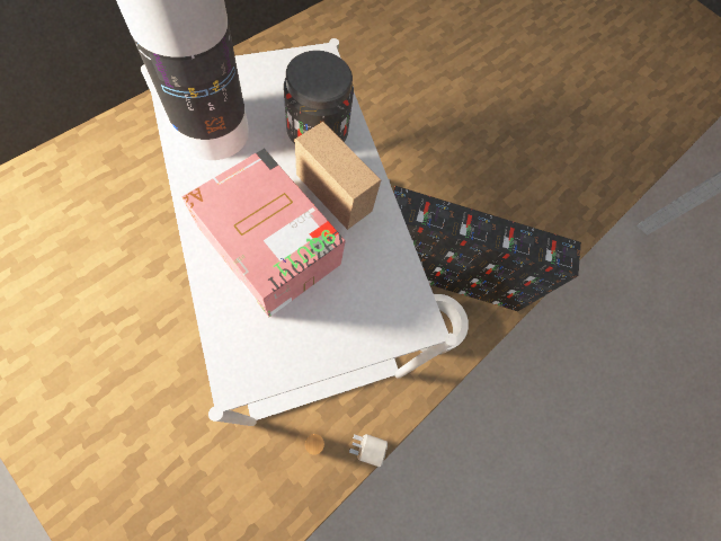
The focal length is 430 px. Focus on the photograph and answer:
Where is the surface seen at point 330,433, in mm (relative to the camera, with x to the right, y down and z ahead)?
(-50, 270, 707)

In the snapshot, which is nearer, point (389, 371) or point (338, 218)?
point (338, 218)

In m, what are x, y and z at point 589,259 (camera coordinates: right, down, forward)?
(1.058, -0.049, 1.965)

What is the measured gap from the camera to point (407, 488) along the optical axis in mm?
1534

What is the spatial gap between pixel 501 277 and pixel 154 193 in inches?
26.16

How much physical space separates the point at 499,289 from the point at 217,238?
516 mm

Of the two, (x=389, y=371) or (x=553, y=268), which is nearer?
(x=553, y=268)

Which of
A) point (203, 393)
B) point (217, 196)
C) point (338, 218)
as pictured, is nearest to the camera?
point (217, 196)

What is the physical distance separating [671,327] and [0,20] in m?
2.377

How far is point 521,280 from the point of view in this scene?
2.298ft

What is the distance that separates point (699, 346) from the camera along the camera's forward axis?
1.871 metres

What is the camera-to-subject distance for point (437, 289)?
0.821m

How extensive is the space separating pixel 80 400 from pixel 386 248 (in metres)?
0.561

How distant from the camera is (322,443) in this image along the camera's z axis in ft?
2.044

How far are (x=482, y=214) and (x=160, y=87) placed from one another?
0.462 meters

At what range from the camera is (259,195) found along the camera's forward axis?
439 millimetres

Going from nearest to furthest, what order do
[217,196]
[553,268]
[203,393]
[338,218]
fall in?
[217,196], [338,218], [553,268], [203,393]

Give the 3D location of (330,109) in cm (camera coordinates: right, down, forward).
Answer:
(-3.3, -17.9, 47.5)

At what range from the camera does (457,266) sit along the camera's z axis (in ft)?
2.356

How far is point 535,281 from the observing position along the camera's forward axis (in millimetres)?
690

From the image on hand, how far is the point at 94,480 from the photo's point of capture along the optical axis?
64.4 cm

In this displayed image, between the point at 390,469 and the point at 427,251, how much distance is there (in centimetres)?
113.6
